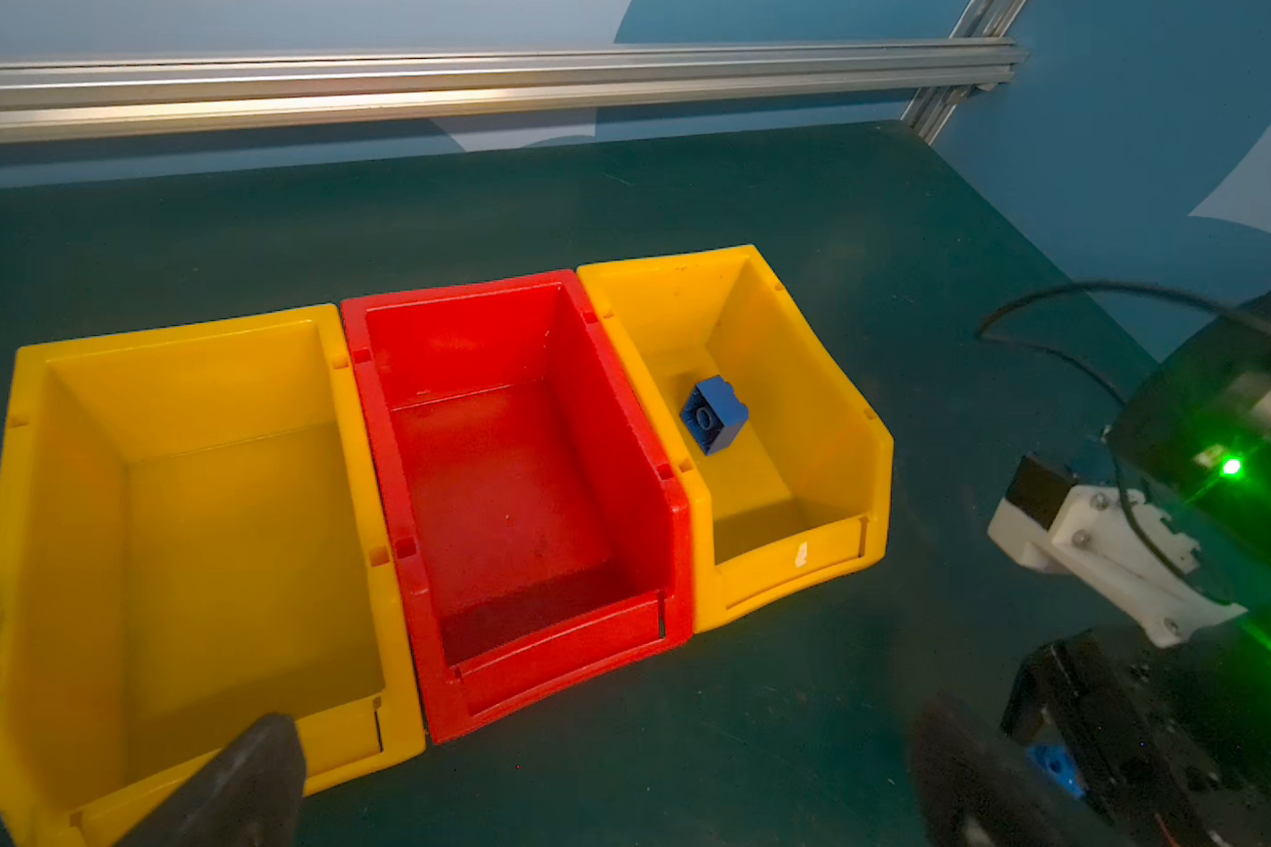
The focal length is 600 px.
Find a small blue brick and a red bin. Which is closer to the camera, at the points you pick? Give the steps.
Small blue brick: at (715, 415), depth: about 35.0 cm
Red bin: at (456, 300), depth: about 29.9 cm
Compare the depths: 29.9 < 35.0
Closer: red bin
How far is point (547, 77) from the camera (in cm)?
44.5
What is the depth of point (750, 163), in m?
0.571
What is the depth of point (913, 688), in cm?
31.4
